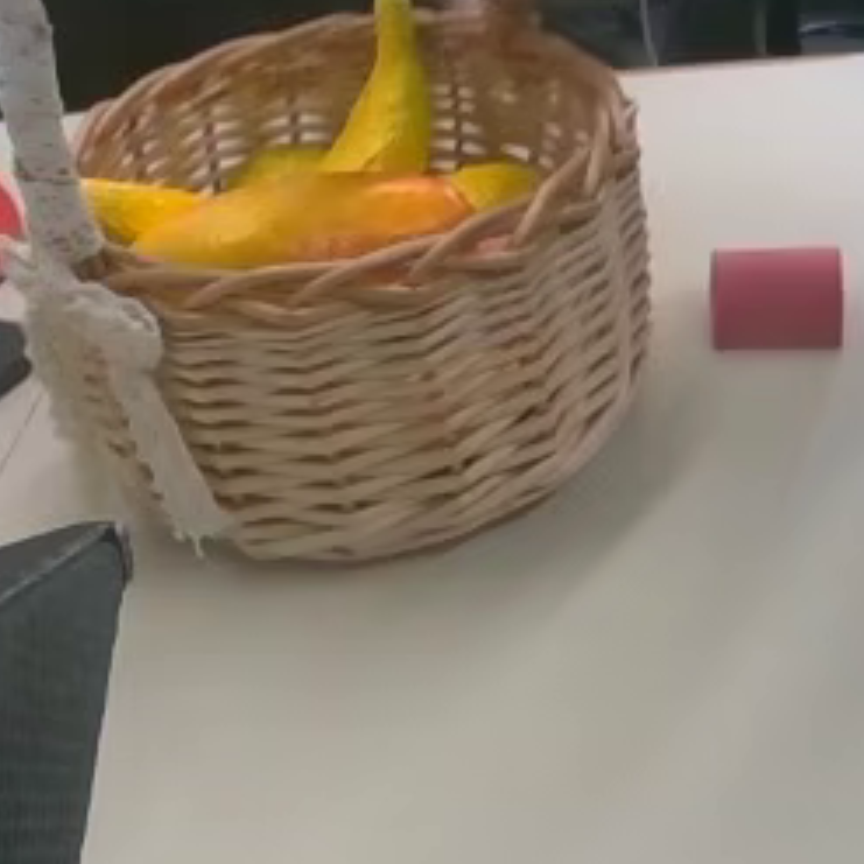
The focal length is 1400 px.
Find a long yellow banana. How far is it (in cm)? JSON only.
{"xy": [386, 134], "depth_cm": 46.2}
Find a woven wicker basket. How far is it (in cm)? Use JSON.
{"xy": [386, 404], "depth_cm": 39.3}
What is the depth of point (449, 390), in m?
0.40
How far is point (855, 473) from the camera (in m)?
0.46
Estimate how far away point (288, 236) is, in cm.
41.4
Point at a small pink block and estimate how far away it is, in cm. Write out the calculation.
Location: (774, 299)
Edges: (711, 297), (841, 297)
Size in the image = 841 - 711 = 130 px
Actual size ≈ 4.6 cm
Distance = focal length * actual size / size in the image = 1400 * 4.6 / 130 = 49.5 cm
